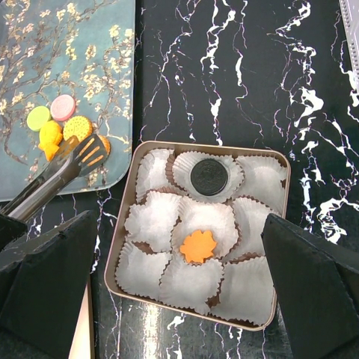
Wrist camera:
How wide is the orange flower cookie @ (196, 246) where the fingers would close on it?
approximately 4.0 centimeters
How much is the width of the dark brown cookie @ (209, 177)?
approximately 4.8 centimeters
What's the camera's distance to the floral tray @ (6, 75)?
approximately 54.4 centimeters
Length of the straight line joining the orange flower cookie @ (196, 246) and the dark brown cookie @ (209, 177)?
approximately 8.7 centimeters
Depth estimate for the orange fish @ (50, 135), please.
approximately 45.0 centimeters
